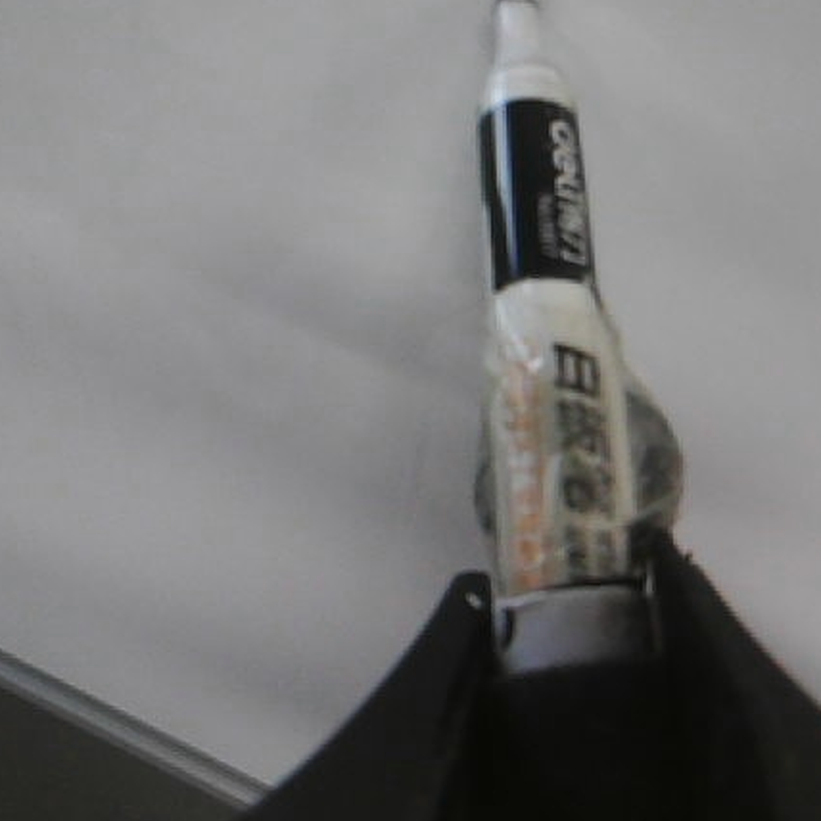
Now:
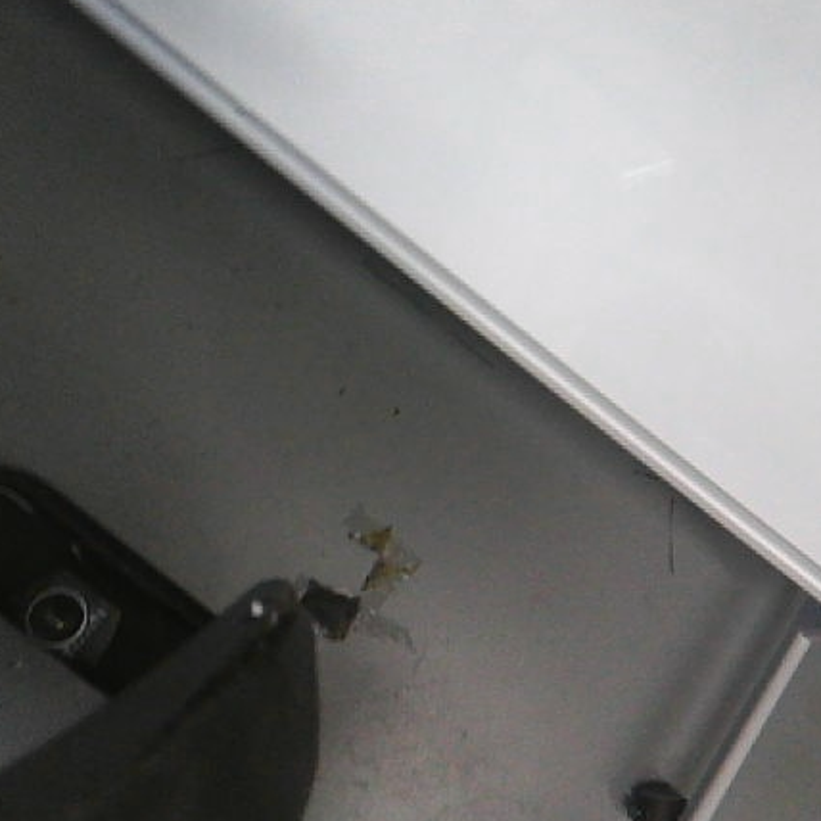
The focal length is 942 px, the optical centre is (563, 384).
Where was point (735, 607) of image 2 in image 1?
out of view
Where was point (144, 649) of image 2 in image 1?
out of view
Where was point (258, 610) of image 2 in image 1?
on the gripper
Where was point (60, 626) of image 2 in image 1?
out of view
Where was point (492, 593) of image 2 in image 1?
out of view
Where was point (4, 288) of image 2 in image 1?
out of view
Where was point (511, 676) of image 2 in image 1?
out of view
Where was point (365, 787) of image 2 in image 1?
out of view
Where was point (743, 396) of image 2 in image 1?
out of view
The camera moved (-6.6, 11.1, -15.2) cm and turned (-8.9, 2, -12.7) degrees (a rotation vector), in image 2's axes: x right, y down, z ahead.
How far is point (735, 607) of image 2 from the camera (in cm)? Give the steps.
Match in image 1: out of view, so can't triangulate
Estimated depth ≈ 116.3 cm
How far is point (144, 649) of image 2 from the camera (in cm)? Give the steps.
Match in image 1: out of view, so can't triangulate
Estimated depth ≈ 87.5 cm
